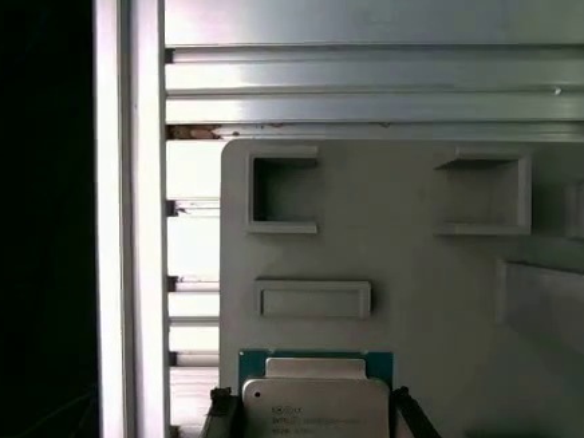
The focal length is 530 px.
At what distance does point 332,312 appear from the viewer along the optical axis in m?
0.26

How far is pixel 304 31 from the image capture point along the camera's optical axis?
27.9 centimetres

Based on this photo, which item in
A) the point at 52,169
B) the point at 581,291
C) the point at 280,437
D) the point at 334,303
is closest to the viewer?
the point at 280,437

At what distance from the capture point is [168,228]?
279 mm

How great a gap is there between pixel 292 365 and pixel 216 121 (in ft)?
0.53

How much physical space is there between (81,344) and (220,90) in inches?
38.35

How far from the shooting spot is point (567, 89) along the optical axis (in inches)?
10.98

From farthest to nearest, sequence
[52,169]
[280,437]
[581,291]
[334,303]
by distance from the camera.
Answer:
[52,169]
[334,303]
[581,291]
[280,437]

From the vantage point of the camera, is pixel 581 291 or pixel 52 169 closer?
pixel 581 291

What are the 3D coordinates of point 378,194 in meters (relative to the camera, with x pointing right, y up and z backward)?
(0.044, 0.012, -0.270)

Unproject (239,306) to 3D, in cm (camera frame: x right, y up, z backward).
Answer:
(-2.7, -4.4, -26.9)

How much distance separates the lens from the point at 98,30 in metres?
0.28

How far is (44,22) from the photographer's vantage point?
1101 mm

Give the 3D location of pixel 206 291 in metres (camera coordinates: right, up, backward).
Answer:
(-0.045, -0.038, -0.279)

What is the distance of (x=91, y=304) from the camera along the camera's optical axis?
43.32 inches

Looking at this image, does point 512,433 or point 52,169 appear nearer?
point 512,433

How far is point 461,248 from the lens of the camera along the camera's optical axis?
0.27 m

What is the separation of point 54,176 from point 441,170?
3.309ft

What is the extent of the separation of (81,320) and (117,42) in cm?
94.5

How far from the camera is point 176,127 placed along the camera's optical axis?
0.28m

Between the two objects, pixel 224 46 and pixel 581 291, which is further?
pixel 224 46

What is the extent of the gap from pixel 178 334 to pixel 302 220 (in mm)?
89

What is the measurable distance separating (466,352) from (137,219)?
185 millimetres
